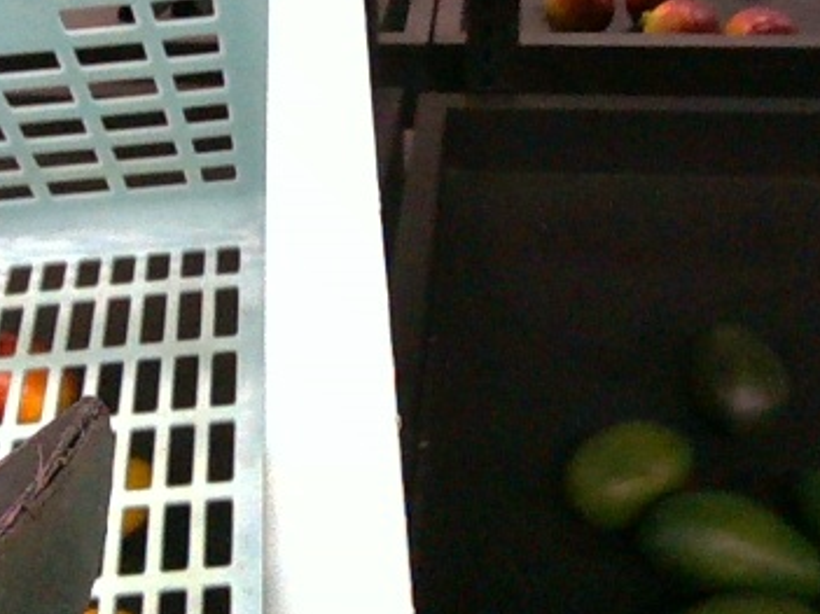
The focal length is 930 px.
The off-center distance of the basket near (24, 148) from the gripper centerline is 15 cm to the left.
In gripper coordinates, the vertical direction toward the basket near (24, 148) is down.
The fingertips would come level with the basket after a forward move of 23 cm.
